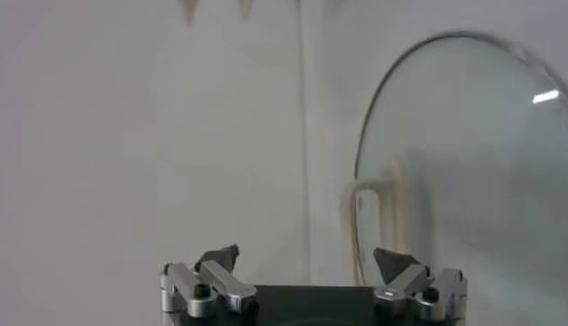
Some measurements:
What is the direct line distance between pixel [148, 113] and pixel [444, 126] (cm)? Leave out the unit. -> 51.9
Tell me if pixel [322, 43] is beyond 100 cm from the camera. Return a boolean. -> False
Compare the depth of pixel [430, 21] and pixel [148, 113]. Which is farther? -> pixel [148, 113]
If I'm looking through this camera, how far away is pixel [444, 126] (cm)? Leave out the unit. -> 26.1
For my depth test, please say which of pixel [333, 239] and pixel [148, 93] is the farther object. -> pixel [148, 93]
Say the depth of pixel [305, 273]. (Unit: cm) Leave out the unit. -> 66.8
